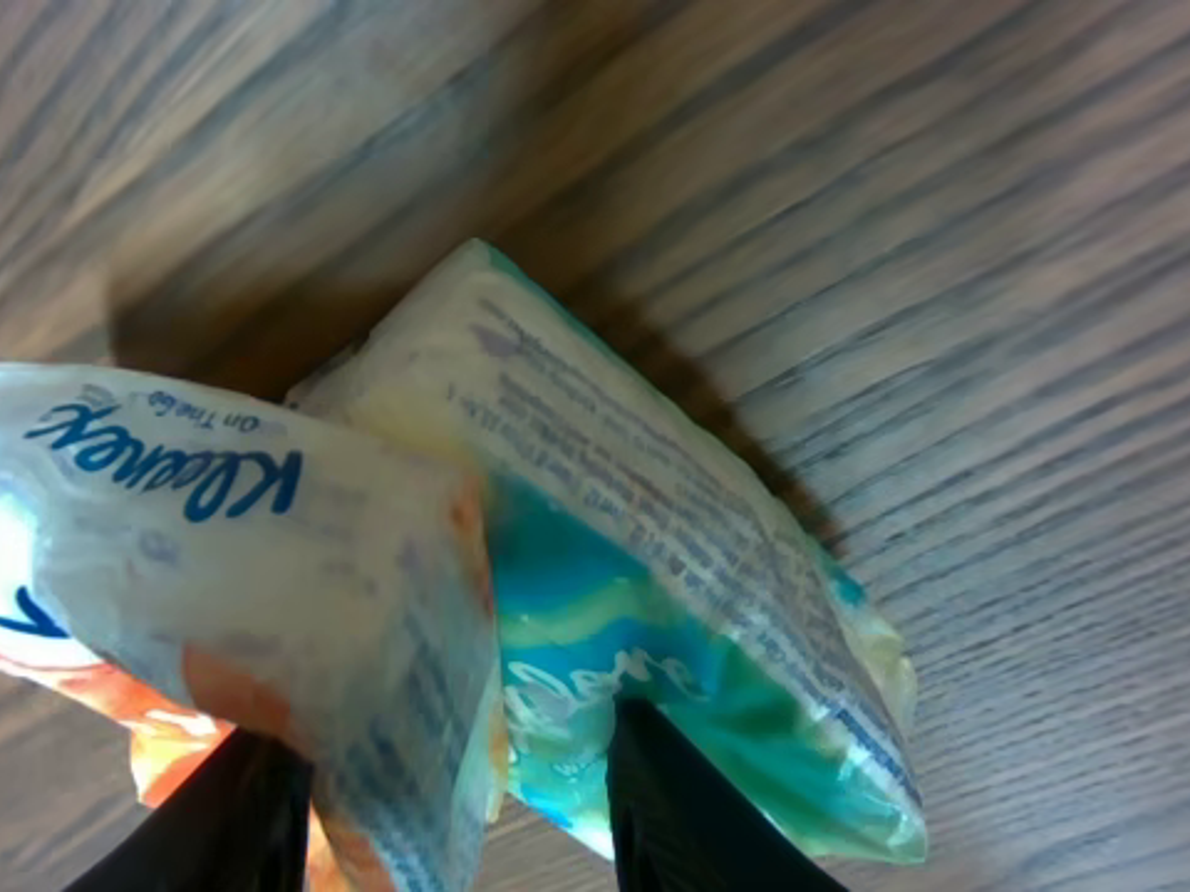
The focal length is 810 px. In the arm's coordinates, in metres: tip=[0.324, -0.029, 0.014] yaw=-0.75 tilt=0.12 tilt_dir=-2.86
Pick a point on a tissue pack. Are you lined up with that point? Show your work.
Tissue pack: pixel (169, 571)
Where the gripper would land: (479, 738)
Gap right in the image ≈ -0.028 m
Gap up in the image ≈ 0.030 m
Image right, in the arm's axes = (cos(yaw), sin(yaw)) = (cos(-0.75), sin(-0.75)) = (0.732, -0.682)
Image up, in the arm's axes = (-sin(yaw), cos(yaw)) = (0.682, 0.732)
Move = gap right × image right + gap up × image up = -0.028 × (0.732, -0.682) + 0.030 × (0.682, 0.732) = (0.000, 0.041) m
Goal = tip + move = (0.324, -0.029) + (0.000, 0.041) = (0.324, 0.012) m
Length of the move = √(0.000² + 0.041²) = 0.041 m
Lined up (within 0.02 m)? 0.041 ≥ 0.02, so no
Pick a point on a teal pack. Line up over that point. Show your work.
Teal pack: pixel (687, 647)
Where the gripper would land: (479, 738)
Gap right in the image ≈ 0.022 m
Gap up in the image ≈ 0.016 m
Image right, in the arm's axes = (cos(yaw), sin(yaw)) = (cos(-0.75), sin(-0.75)) = (0.732, -0.682)
Image up, in the arm's axes = (-sin(yaw), cos(yaw)) = (0.682, 0.732)
Move = gap right × image right + gap up × image up = 0.022 × (0.732, -0.682) + 0.016 × (0.682, 0.732) = (0.027, -0.003) m
Goal = tip + move = (0.324, -0.029) + (0.027, -0.003) = (0.351, -0.032) m
Length of the move = √(0.027² + (-0.003)²) = 0.027 m
Already lined up (within 0.02 m)? 0.027 ≥ 0.02, so no
